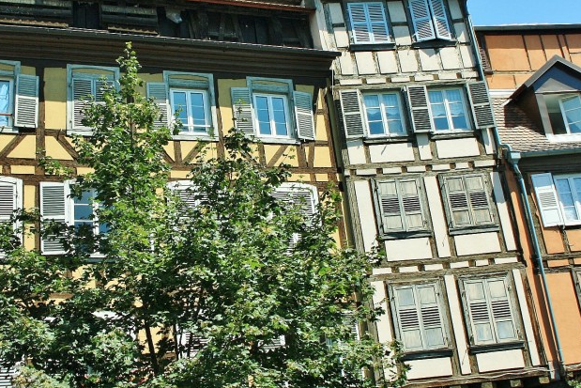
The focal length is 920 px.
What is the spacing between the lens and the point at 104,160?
13.6 meters

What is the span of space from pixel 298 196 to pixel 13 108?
7346mm

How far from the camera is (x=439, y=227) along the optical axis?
2084 centimetres

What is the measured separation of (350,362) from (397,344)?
0.88 m

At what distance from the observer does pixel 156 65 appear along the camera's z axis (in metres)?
20.4

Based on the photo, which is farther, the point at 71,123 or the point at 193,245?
the point at 71,123

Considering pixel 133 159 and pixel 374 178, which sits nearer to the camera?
pixel 133 159

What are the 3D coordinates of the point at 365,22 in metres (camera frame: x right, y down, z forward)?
(1.85, -4.24, 22.73)

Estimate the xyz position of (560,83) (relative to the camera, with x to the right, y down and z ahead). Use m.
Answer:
(6.80, -2.80, 23.61)

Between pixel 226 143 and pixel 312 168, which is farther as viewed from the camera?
pixel 312 168

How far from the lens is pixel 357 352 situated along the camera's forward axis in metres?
13.1

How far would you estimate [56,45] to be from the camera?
19457mm

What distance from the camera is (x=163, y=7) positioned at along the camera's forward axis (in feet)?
70.7

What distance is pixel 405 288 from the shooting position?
20182 millimetres

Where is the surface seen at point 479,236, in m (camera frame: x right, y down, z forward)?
(4.22, 0.94, 21.03)

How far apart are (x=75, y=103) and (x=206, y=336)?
29.5 ft

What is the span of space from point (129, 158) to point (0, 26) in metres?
7.03

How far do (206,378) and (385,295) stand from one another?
8.81 metres

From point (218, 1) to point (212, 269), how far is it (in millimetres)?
10804

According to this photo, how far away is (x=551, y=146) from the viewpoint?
2277 cm

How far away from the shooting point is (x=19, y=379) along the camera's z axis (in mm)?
10934
